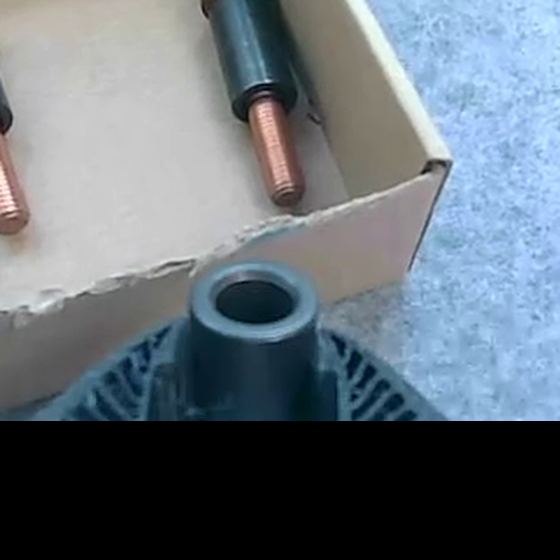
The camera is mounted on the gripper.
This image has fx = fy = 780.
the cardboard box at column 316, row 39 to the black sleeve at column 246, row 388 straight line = 111 millimetres
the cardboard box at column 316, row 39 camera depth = 199 millimetres
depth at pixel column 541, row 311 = 193 millimetres
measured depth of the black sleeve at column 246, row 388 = 113 millimetres
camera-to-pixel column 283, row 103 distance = 210 millimetres
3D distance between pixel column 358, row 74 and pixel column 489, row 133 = 59 millimetres
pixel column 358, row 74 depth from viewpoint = 179 millimetres
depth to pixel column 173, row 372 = 115 millimetres
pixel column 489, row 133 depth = 219 millimetres
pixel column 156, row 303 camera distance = 154 millimetres
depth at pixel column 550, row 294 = 195 millimetres
